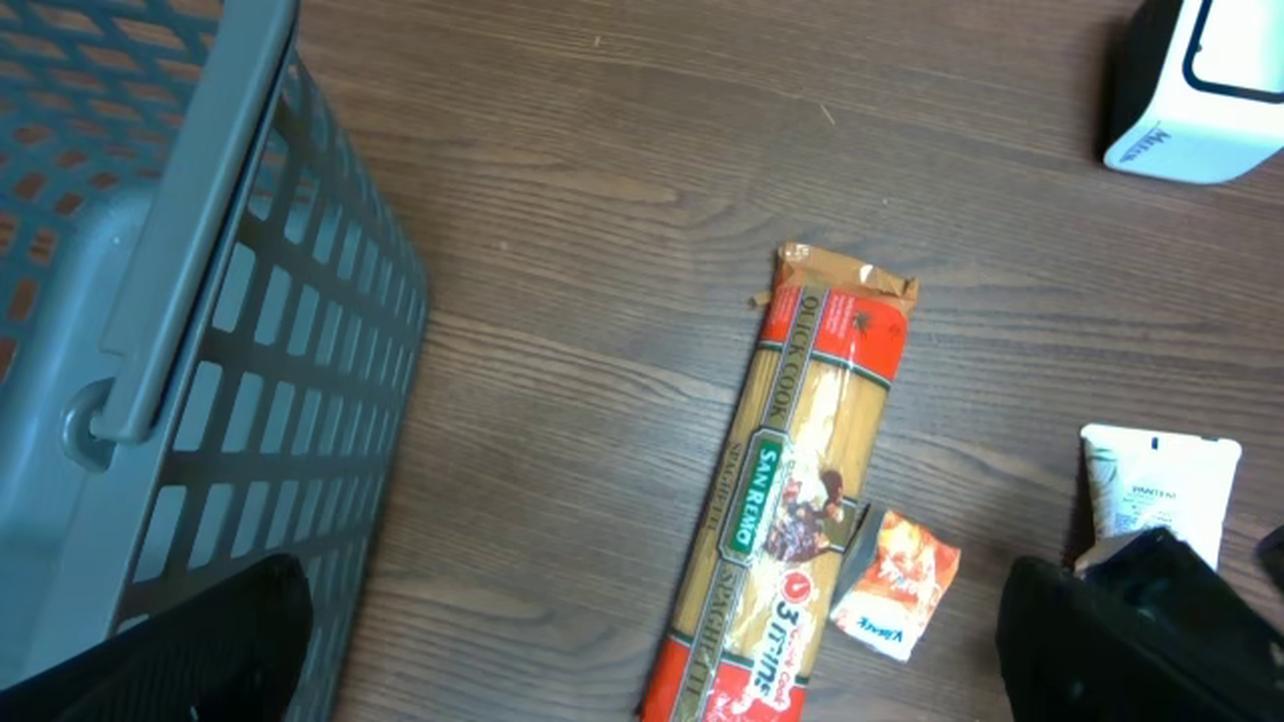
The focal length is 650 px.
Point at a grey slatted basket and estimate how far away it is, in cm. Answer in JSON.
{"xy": [215, 283], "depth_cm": 16.3}
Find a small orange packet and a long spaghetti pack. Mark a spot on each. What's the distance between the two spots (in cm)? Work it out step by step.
Small orange packet: at (897, 572), depth ≈ 37.1 cm
Long spaghetti pack: at (783, 512), depth ≈ 37.2 cm
Offset across the image ≈ 7.4 cm
Depth offset = 37.2 − 37.1 = 0.1 cm
Distance = √(offset across the image² + depth offset²) = √(7.4² + 0.1²) = 7.4 cm
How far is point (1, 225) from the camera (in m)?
0.351
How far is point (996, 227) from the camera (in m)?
0.440
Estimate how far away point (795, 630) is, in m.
0.364
